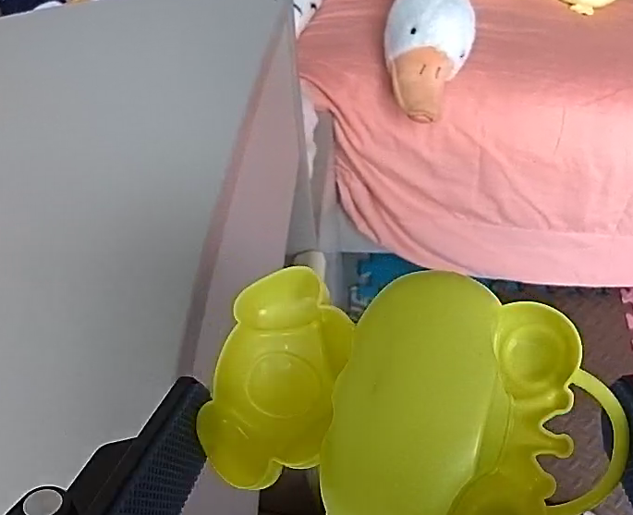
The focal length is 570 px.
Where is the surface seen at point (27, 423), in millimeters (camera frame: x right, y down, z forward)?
(-111, 61, 189)

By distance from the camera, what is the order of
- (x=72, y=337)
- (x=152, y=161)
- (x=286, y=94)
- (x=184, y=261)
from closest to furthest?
(x=72, y=337), (x=184, y=261), (x=152, y=161), (x=286, y=94)

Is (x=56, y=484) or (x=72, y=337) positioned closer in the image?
(x=56, y=484)

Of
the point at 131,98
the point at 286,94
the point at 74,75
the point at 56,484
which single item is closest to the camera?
the point at 56,484

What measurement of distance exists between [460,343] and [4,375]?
0.623ft

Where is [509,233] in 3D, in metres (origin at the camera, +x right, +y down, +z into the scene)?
(0.335, -0.042, 0.952)

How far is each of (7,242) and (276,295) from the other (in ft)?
0.650

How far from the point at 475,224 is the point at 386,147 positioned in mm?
221

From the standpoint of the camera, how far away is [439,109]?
76.7 centimetres

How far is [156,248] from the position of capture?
0.240m

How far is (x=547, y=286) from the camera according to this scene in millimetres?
1083

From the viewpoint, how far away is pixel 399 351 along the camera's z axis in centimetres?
9.5

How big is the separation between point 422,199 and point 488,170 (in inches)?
4.64

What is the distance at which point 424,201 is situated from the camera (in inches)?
35.96

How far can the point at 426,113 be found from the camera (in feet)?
2.438

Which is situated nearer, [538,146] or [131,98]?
[131,98]

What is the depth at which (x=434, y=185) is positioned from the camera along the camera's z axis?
89.0 cm

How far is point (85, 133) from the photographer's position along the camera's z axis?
30.0 cm

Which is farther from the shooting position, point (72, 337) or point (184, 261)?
point (184, 261)

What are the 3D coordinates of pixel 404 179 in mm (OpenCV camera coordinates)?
(137, -123, 887)

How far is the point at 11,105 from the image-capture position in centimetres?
33.3

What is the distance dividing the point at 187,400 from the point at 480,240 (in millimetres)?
923

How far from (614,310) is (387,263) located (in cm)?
47.8
